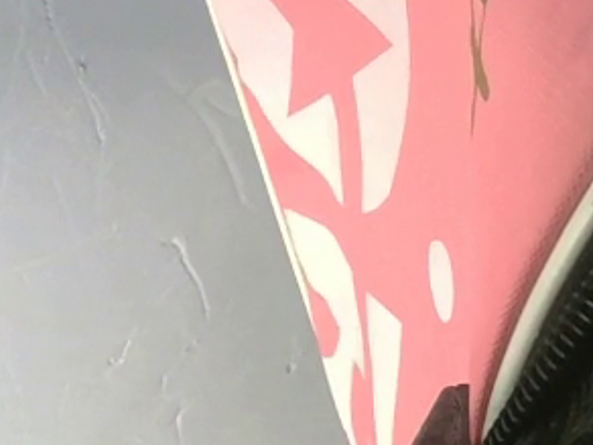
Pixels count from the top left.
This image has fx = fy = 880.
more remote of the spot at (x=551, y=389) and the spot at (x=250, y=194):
The spot at (x=250, y=194).
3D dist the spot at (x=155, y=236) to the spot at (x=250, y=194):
6.7 cm.
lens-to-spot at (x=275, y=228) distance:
62.0 cm.
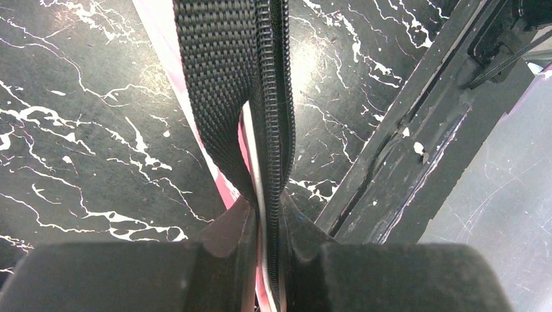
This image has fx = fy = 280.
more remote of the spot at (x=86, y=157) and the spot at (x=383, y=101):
The spot at (x=383, y=101).
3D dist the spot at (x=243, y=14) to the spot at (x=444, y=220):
43.0 cm.
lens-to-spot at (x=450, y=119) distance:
36.5 cm.
